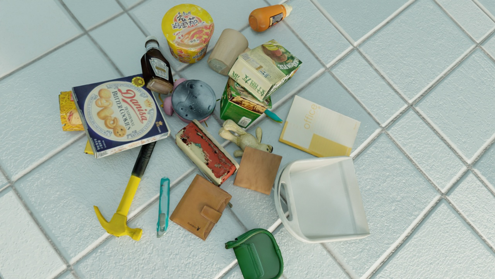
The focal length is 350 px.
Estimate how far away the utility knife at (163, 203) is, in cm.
88.6
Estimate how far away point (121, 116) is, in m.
0.850
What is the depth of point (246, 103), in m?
0.876
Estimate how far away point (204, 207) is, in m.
0.865
